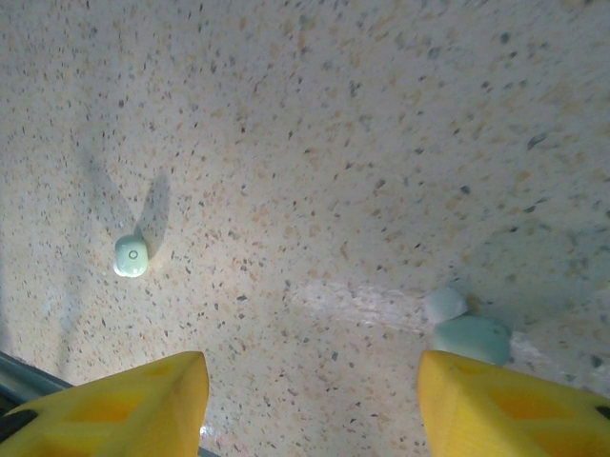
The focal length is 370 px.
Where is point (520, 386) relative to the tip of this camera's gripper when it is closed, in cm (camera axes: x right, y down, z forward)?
(4.0, -0.5, -2.3)

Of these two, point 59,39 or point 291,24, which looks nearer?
point 291,24

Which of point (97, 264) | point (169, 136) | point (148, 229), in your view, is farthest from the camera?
point (97, 264)

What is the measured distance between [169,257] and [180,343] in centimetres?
4.8

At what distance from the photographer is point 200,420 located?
3.50 inches

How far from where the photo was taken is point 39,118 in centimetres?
22.1

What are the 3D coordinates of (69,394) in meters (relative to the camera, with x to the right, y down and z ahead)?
(-0.044, 0.030, 0.069)

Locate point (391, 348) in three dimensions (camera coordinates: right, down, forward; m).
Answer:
(0.030, 0.042, 0.132)

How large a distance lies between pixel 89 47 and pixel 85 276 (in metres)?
0.134

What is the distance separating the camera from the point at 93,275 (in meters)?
0.228

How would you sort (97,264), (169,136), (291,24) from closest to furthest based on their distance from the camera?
(291,24) → (169,136) → (97,264)

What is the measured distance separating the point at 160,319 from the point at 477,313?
16.0 centimetres

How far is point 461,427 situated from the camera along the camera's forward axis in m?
0.069

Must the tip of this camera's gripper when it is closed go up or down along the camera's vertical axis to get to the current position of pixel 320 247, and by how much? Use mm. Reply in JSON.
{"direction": "up", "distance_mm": 29}

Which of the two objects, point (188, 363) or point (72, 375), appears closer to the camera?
point (188, 363)

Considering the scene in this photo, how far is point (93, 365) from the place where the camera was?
255 millimetres

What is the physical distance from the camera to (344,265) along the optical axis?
0.442 feet

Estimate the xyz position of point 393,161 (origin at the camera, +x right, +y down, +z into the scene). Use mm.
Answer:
(27, -22, 117)

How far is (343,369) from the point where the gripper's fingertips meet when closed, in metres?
0.057

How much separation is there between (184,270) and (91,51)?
0.385 feet

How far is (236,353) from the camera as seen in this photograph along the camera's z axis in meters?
0.176

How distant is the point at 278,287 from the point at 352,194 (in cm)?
5.1

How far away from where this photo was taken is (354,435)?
150 mm

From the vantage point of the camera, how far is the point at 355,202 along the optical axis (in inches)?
5.01

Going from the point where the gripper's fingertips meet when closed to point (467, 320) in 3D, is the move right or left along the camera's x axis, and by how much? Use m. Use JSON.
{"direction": "right", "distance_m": 0.046}

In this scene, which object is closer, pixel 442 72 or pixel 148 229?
pixel 442 72

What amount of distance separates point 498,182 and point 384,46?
0.052m
